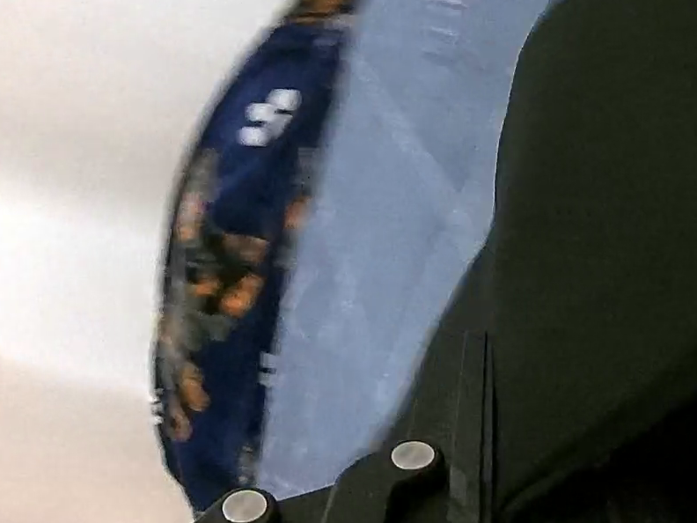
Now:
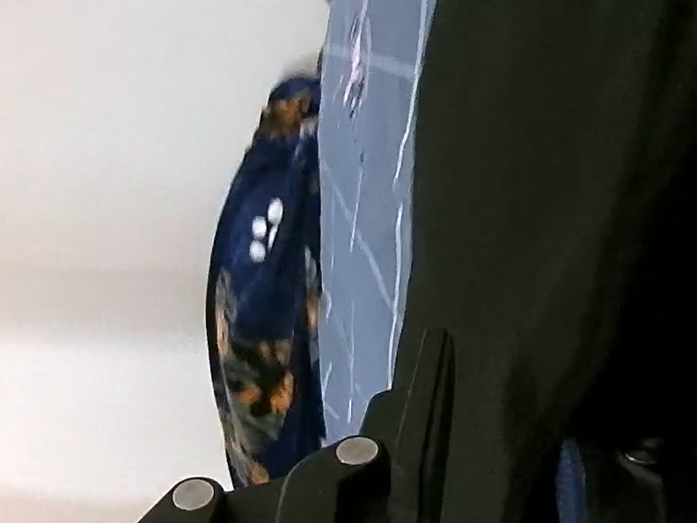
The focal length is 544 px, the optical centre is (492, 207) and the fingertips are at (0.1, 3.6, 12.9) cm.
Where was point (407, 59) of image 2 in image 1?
out of view
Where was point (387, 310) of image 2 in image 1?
[436, 225]
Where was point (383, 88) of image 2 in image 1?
out of view
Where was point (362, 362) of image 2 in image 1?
[371, 282]
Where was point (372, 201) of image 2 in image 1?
[450, 107]
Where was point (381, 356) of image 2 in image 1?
[406, 281]
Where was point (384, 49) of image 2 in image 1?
out of view
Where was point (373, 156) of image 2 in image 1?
[468, 61]
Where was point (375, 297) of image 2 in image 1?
[419, 210]
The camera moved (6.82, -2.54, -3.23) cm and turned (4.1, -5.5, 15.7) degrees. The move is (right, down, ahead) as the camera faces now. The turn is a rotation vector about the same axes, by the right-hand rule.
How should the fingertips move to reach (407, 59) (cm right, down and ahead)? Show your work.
In image 1: out of view, so can't triangulate
Depth ≈ 24.3 cm
Right of the camera ≈ -3.9 cm
Down from the camera ≈ -6.9 cm
From the fingertips = (right, down, depth) - fingertips = (-3.9, -6.9, 24.3) - (0.1, 3.6, 12.9) = (-4.0, -10.5, 11.4) cm
Would the fingertips close on that exact spot? no
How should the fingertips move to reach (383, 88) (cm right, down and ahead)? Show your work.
In image 1: out of view, so can't triangulate
Depth ≈ 29.0 cm
Right of the camera ≈ -6.0 cm
Down from the camera ≈ -6.6 cm
From the fingertips = (right, down, depth) - fingertips = (-6.0, -6.6, 29.0) - (0.1, 3.6, 12.9) = (-6.1, -10.2, 16.1) cm
Would the fingertips close on that exact spot? no
